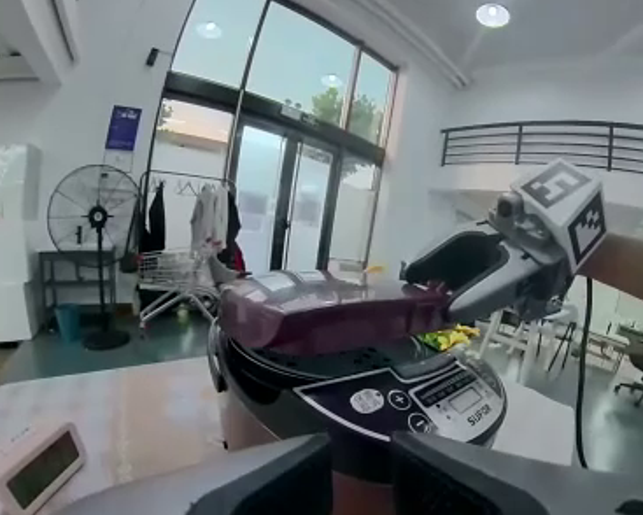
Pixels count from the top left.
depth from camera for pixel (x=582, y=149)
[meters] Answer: That's 2.851 meters.
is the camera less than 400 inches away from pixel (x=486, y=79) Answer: Yes.
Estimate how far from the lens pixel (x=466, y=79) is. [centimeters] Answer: About 439.8 centimeters.
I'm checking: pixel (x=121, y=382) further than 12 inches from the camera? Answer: Yes.
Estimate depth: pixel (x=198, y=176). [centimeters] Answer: It's about 292.5 centimeters away.
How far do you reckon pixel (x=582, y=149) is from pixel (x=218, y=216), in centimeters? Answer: Roughly 507.6 centimeters in a straight line.
